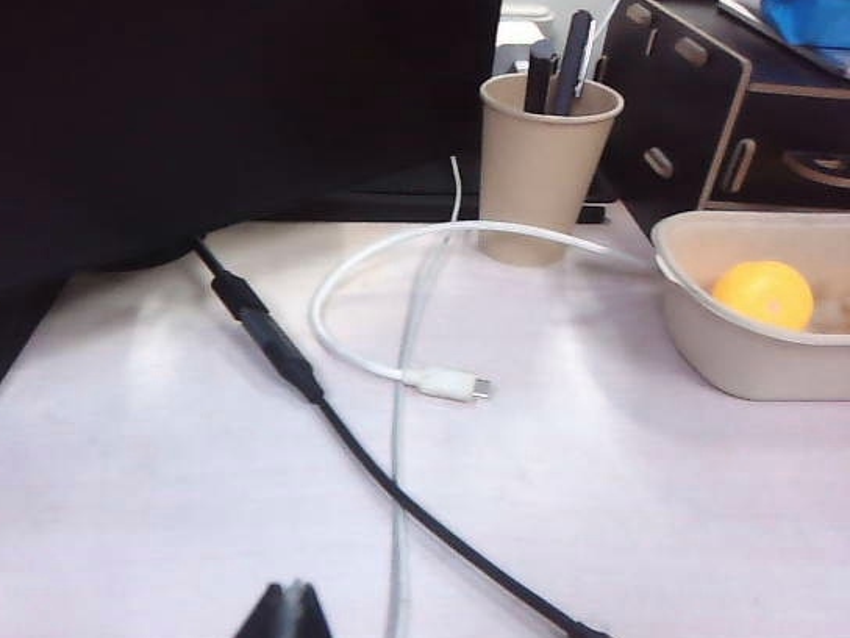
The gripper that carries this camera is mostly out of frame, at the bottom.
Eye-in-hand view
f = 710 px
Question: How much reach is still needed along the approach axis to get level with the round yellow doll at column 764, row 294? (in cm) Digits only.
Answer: 23.5

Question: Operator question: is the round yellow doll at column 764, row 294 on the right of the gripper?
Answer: yes

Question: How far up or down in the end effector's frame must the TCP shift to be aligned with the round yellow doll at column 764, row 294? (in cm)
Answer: 7.0 down

